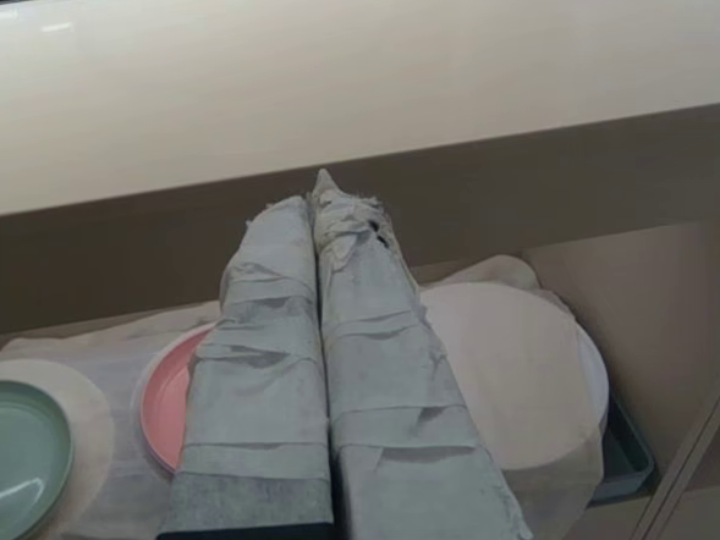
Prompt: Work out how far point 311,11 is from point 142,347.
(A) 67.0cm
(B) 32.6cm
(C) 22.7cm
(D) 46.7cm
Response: D

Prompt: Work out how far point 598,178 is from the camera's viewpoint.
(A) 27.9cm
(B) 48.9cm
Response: B

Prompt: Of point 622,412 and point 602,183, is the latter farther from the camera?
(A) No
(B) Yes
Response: A

